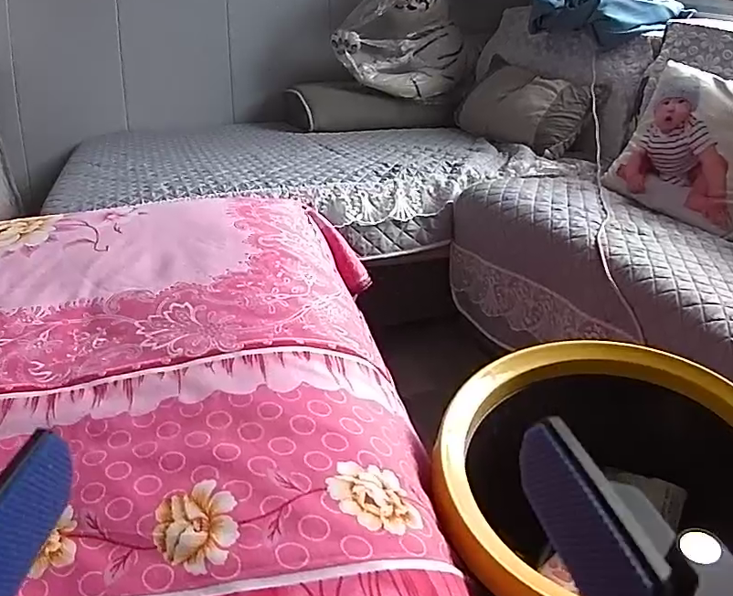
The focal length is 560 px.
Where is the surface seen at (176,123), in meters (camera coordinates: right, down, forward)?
(-0.683, -0.637, 1.900)

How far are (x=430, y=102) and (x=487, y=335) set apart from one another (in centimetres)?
106.6

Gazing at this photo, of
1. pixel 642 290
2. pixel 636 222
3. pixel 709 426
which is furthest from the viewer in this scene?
pixel 636 222

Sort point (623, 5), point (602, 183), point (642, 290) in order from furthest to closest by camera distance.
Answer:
point (623, 5), point (602, 183), point (642, 290)

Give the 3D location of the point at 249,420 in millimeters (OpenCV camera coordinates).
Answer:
(-65, 70, 308)

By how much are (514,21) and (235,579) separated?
2.155 meters

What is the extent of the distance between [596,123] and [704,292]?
86.8 centimetres

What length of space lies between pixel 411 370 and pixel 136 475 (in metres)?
1.100

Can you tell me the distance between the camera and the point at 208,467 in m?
0.272

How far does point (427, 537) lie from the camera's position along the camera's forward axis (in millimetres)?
261

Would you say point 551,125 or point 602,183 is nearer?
point 602,183

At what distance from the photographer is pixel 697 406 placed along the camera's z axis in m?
0.396

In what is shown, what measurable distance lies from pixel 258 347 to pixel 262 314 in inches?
1.91

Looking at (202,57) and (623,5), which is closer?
(623,5)

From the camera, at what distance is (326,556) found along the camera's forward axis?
0.753ft

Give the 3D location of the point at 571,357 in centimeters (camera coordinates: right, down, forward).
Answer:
(16.7, 4.9, 43.3)

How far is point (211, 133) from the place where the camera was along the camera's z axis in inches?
70.98

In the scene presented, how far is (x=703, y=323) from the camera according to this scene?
0.704m

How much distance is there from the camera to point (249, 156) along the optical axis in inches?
58.35

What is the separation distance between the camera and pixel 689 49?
4.168 ft

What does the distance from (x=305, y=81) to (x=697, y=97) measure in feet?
4.668

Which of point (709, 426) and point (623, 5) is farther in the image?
point (623, 5)

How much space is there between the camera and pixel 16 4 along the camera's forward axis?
1.460m
